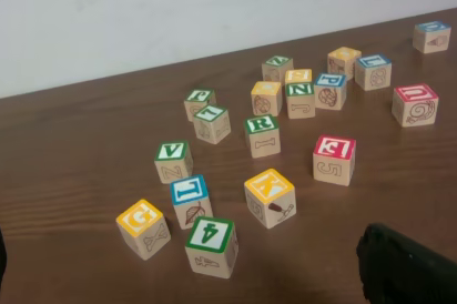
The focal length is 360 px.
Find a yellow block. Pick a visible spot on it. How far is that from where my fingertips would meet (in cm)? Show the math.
Where the fingertips would meet: at (175, 244), depth: about 9.5 cm
Yellow block: at (268, 186), depth: about 28.9 cm
Forward = object depth - fingertip depth = 28.9 - 9.5 = 19.4 cm
Right of the fingertips: about 7.3 cm
Down from the fingertips: about 2.3 cm
Total distance = sqrt(forward^2 + right^2 + down^2) = sqrt(19.4^2 + 7.3^2 + 2.3^2) = 20.9 cm
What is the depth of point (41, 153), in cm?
46.9
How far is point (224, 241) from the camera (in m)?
0.26
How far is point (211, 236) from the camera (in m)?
0.26
